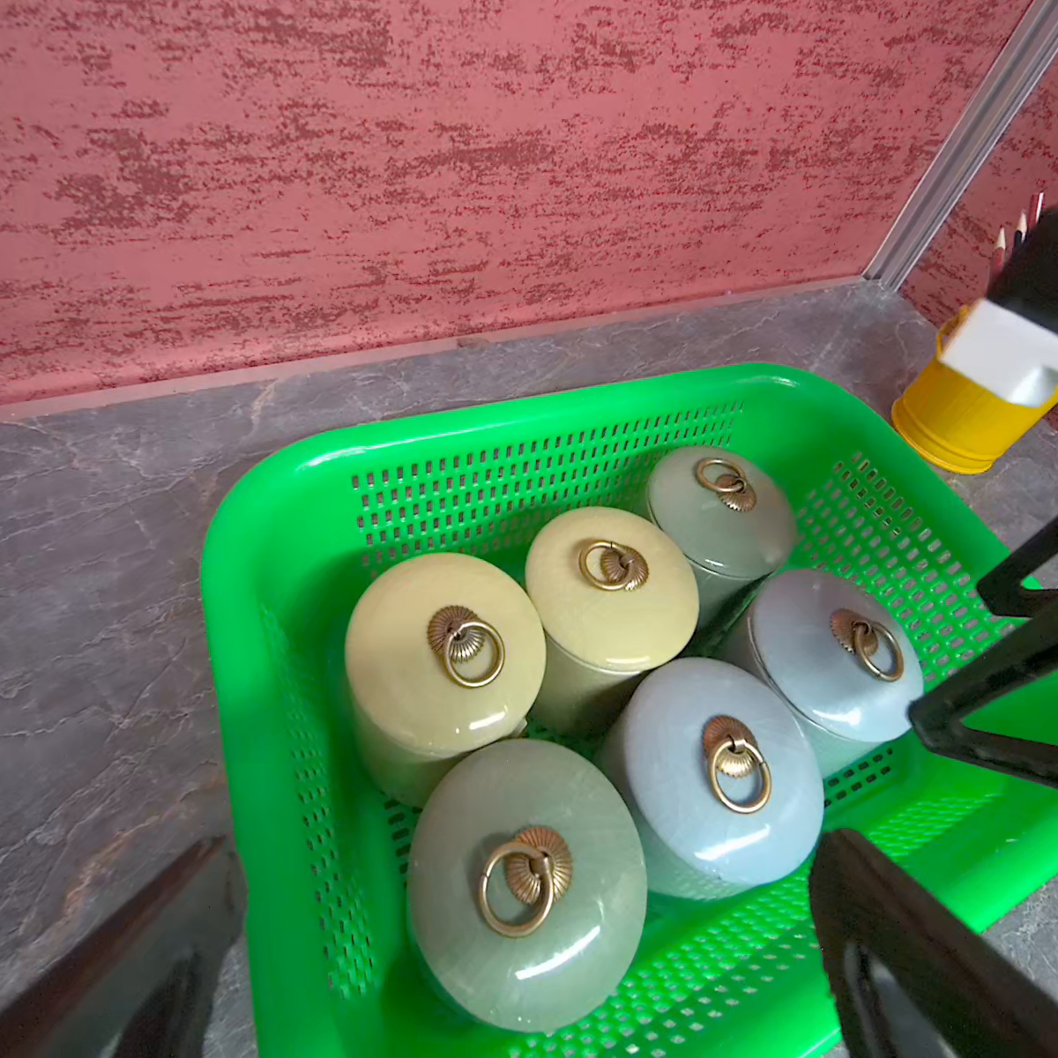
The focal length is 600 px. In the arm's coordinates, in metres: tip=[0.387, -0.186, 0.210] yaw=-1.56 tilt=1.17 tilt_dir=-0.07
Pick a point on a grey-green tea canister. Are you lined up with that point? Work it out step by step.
Grey-green tea canister: pixel (526, 881)
Spot straight below the gripper: (462, 949)
Gap right in the image ≈ 0.018 m
Gap up in the image ≈ 0.017 m
Image right, in the arm's axes = (cos(yaw), sin(yaw)) = (cos(-1.56), sin(-1.56)) = (0.011, -1.000)
Image up, in the arm's axes = (-sin(yaw), cos(yaw)) = (1.000, 0.011)
Move = gap right * image right + gap up * image up = 0.018 * (0.011, -1.000) + 0.017 * (1.000, 0.011) = (0.017, -0.018) m
New position = tip + move = (0.387, -0.186) + (0.017, -0.018) = (0.404, -0.204) m
Length of the move = sqrt(0.017^2 + (-0.018)^2) = 0.025 m
Lined up (within 0.02 m)? 0.025 >= 0.02, so no
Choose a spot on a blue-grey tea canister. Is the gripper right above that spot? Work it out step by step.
Blue-grey tea canister: pixel (830, 650)
Spot straight below the gripper: (462, 949)
Gap right in the image ≈ 0.157 m
Gap up in the image ≈ 0.107 m
Image right, in the arm's axes = (cos(yaw), sin(yaw)) = (cos(-1.56), sin(-1.56)) = (0.011, -1.000)
Image up, in the arm's axes = (-sin(yaw), cos(yaw)) = (1.000, 0.011)
Move = gap right * image right + gap up * image up = 0.157 * (0.011, -1.000) + 0.107 * (1.000, 0.011) = (0.109, -0.156) m
New position = tip + move = (0.387, -0.186) + (0.109, -0.156) = (0.496, -0.342) m
Length of the move = sqrt(0.109^2 + (-0.156)^2) = 0.190 m
Lined up (within 0.02 m)? 0.190 >= 0.02, so no
